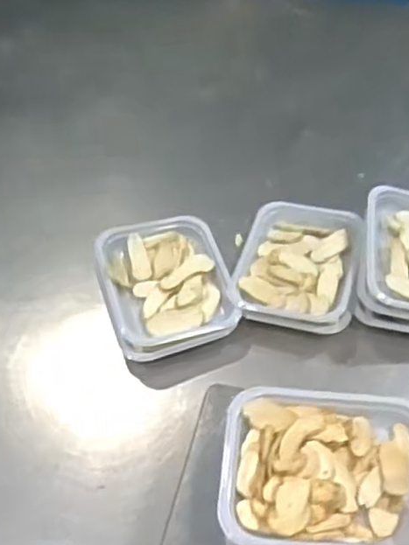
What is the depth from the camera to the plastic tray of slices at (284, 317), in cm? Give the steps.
Opposite edges: (306, 205), (287, 328)
Physical size parallel to the image plane ≈ 12.9 cm
Size in the image = √((306 − 287)² + (328 − 205)²) = 124 px
Focal length ≈ 670 px
Depth = focal length × physical size ÷ size in the image = 670 × 12.9 ÷ 124 = 69.7 cm
